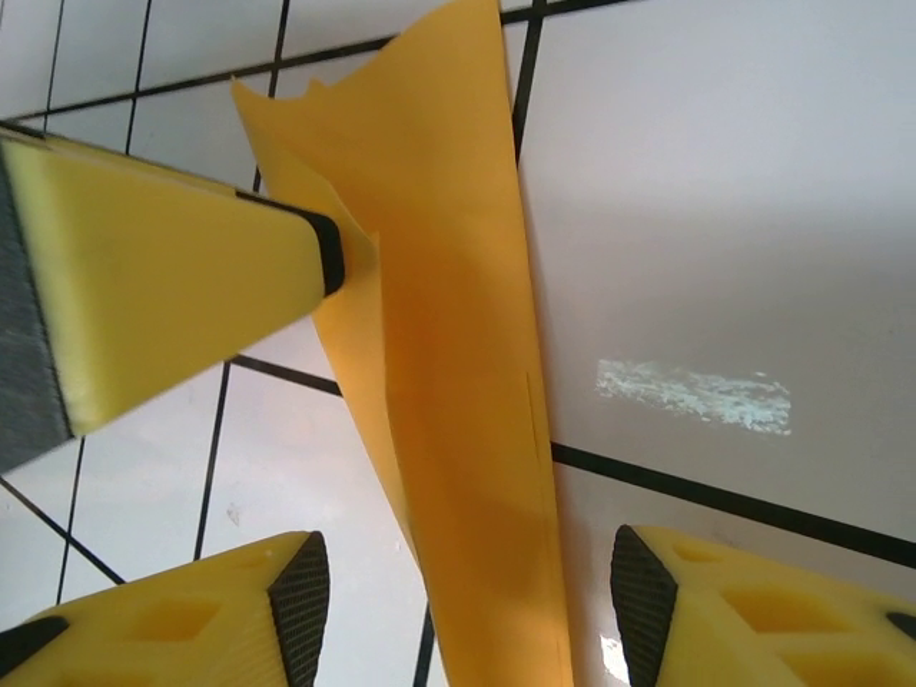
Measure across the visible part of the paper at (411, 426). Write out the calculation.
Real span: about 15.2 cm
Opposite edges: (368, 63), (435, 624)
Span in the image = sqrt((435 - 368)^2 + (624 - 63)^2) = 565 px
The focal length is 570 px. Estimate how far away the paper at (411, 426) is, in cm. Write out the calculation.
Depth = focal length * real span / span in the image = 570 * 15.2 / 565 = 15.3 cm
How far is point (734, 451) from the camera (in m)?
0.103
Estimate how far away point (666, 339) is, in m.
0.111
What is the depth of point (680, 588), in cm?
6.8
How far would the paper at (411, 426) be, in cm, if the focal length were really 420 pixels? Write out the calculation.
Depth = focal length * real span / span in the image = 420 * 15.2 / 565 = 11.3 cm
